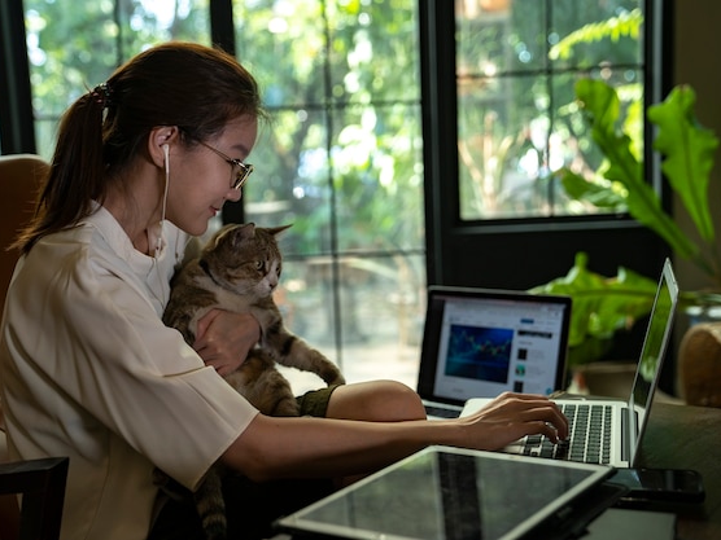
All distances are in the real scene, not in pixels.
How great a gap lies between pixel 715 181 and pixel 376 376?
1.49 m

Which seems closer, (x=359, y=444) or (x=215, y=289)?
(x=359, y=444)

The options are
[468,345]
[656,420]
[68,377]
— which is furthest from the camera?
[468,345]

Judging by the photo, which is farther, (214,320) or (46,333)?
(214,320)

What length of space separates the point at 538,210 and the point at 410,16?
0.89m

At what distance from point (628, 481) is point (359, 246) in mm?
2577

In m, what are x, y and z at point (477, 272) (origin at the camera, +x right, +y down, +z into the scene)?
(0.45, 0.01, 3.65)

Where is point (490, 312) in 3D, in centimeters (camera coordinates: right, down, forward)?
(27, 9, 202)

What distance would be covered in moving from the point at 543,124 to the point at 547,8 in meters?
0.43

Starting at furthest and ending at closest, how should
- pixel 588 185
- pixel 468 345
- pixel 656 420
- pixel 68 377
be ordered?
pixel 588 185 > pixel 468 345 > pixel 656 420 > pixel 68 377

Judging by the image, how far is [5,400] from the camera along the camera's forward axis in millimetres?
1448

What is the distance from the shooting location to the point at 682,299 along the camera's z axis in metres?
3.36

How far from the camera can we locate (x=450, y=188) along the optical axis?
363cm

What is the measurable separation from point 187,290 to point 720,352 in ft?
6.04

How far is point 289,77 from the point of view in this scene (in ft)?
11.8

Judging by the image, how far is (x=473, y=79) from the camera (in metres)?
3.63

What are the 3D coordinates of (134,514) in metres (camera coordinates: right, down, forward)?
(-0.33, 0.36, 1.39)

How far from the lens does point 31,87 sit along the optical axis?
3486mm

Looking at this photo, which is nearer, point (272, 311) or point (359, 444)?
point (359, 444)

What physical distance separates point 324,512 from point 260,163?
9.11ft

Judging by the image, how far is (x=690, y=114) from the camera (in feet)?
10.7

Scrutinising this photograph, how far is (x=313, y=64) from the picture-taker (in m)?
3.60

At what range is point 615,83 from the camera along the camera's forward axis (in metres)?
3.68
